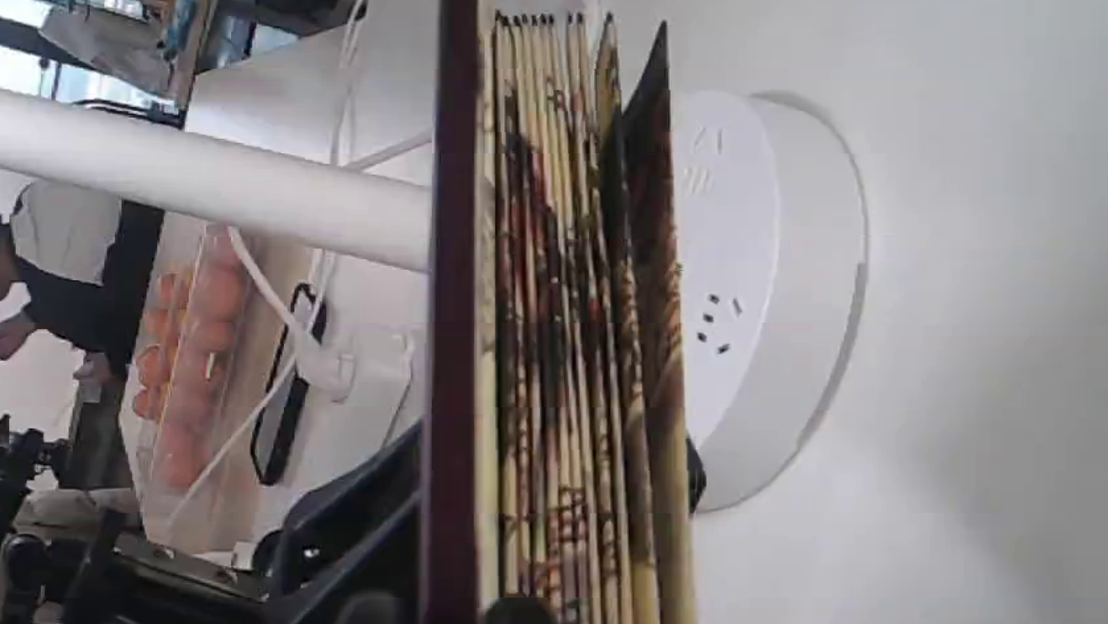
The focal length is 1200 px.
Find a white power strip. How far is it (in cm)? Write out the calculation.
Position in the image: (769, 204)
Opposite edges: (764, 101), (784, 466)
Span in the image = √((784 − 764)² + (466 − 101)²) = 366 px
Actual span ≈ 11.8 cm
Distance from the camera = focal length × actual span / span in the image = 1200 × 11.8 / 366 = 38.7 cm
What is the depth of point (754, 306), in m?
0.36
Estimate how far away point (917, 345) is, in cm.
34.3
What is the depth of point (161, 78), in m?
2.90
